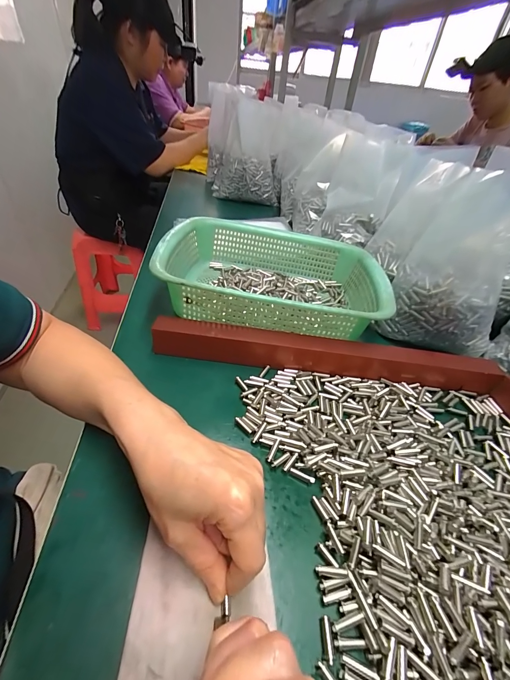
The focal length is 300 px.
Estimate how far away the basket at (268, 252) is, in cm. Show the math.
Edge pixels: (148, 263), (394, 296)
Physical span ≈ 35.5 cm
Span in pixels = sqrt((394 - 148)^2 + (296 - 263)^2) = 248 px
Distance = focal length * physical span / span in pixels = 300 * 35.5 / 248 = 42.9 cm
